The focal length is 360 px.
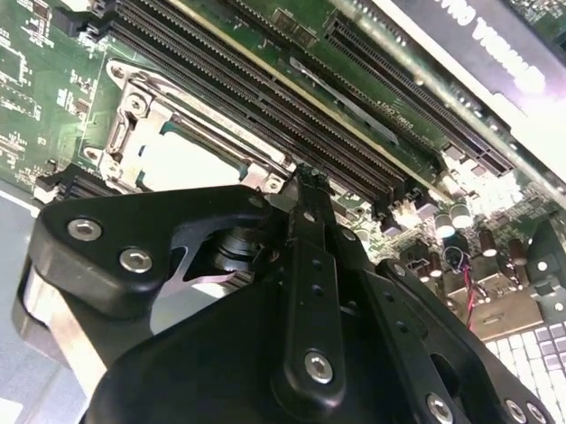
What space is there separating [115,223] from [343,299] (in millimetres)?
61

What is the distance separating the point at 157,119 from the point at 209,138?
0.023 metres

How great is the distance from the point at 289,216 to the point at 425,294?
4.9 cm

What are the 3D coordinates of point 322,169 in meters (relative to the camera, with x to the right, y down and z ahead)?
(0.018, -0.019, 0.160)

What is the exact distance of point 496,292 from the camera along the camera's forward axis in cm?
18.2

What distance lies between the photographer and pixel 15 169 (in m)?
0.202

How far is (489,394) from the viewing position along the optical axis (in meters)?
0.079

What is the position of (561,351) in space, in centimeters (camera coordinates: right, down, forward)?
(11.7, 5.9, 15.0)

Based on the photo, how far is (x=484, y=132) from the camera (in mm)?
62

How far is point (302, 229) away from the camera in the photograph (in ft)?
0.366

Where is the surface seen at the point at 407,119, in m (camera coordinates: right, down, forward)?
(0.049, -0.036, 0.141)

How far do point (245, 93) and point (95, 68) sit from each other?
6.4cm

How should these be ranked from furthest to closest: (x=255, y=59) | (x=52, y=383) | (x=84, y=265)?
1. (x=52, y=383)
2. (x=255, y=59)
3. (x=84, y=265)

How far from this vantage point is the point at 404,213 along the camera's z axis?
0.503 feet

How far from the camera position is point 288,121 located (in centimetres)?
14.6

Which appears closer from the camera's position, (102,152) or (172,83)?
(172,83)

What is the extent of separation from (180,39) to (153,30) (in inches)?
0.40

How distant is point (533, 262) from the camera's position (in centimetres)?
17.2

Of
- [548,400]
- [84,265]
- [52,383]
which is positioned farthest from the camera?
[52,383]

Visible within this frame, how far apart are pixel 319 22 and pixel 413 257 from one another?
0.410 feet

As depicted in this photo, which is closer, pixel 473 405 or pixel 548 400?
pixel 473 405

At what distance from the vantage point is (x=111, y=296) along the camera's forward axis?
0.215ft

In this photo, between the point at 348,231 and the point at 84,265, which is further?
the point at 348,231
